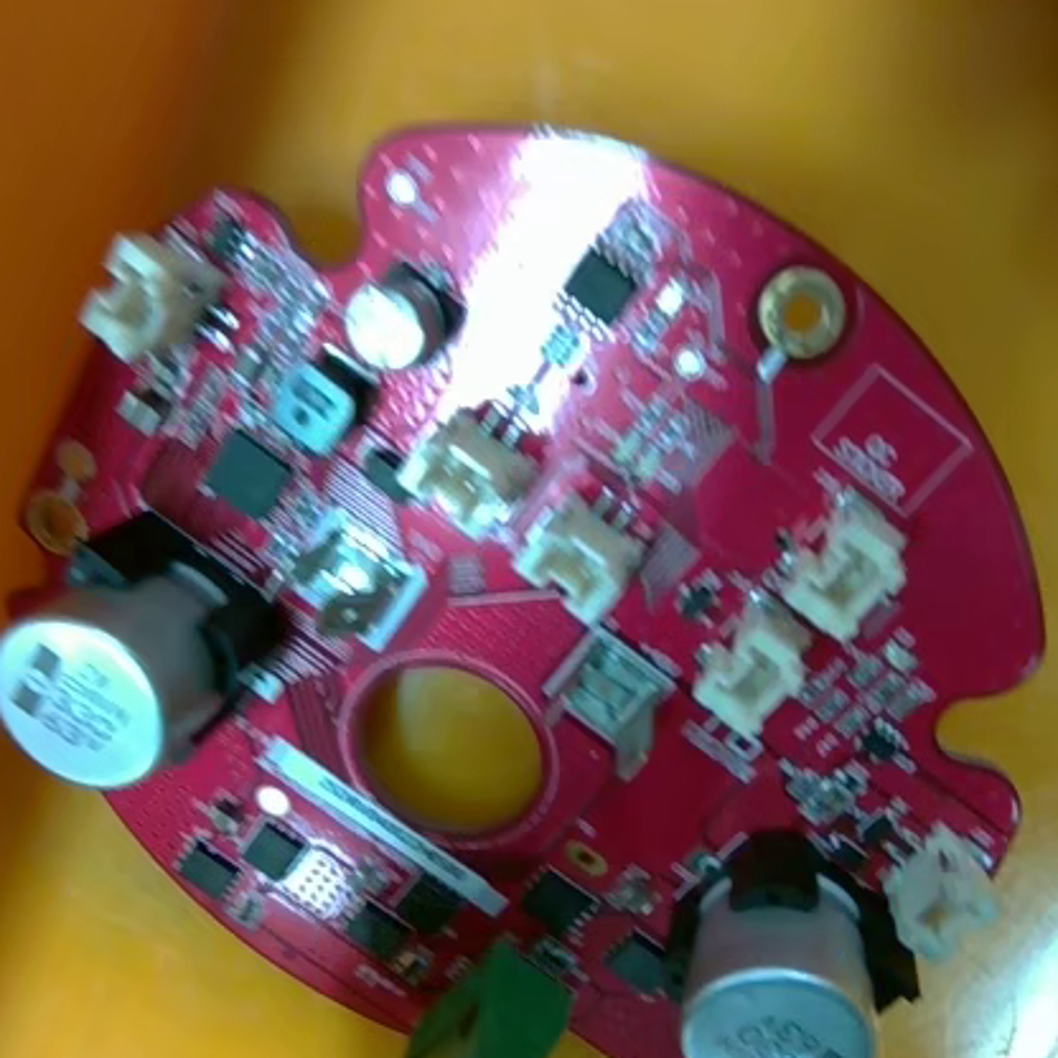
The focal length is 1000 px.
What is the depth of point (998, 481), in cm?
7.6
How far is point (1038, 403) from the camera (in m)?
0.088
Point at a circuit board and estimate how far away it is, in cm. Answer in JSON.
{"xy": [639, 372], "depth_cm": 7.7}
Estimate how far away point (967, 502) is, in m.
0.077
